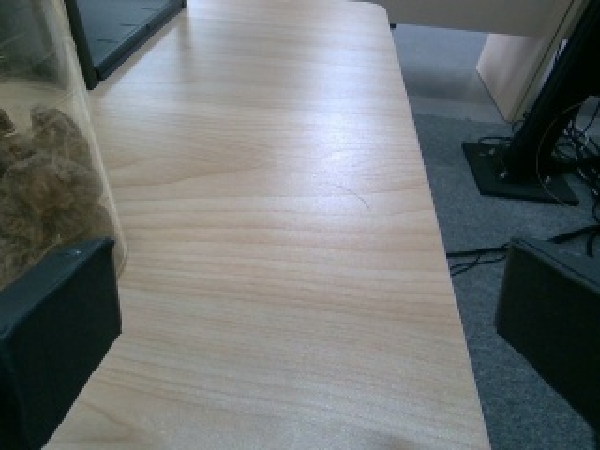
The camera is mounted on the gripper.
Prompt: Along the viewing direction, how far away is the surface at (460, 259)? In mm, please. Use a full sentence.
Response: Relative to the camera, the surface at (460, 259) sits at a depth of 1138 mm.

Prompt: If I'm looking through this camera, how far away is the surface at (175, 145)? In mm, please. Use a full sentence.
Response: From where the picture was taken, the surface at (175, 145) is about 220 mm away.

Prompt: What's the distance to the surface at (134, 165) from the camera position? In mm, please. Use a full sentence.
Response: The distance between the lens and the surface at (134, 165) is 204 mm.

Prompt: What's the camera's distance to the surface at (289, 184)? In mm, please. Use a full sentence.
Response: From the lens, the surface at (289, 184) is about 202 mm away.

Prompt: Work out how far the surface at (254, 64) is from the camera's viewpoint. In mm, please. Use a full sentence.
Response: The surface at (254, 64) sits 308 mm from the camera.

Prompt: Give the depth of the surface at (302, 360) relative to the camera. In mm, please. Use a full sentence.
Response: The camera is separated from the surface at (302, 360) by 134 mm.

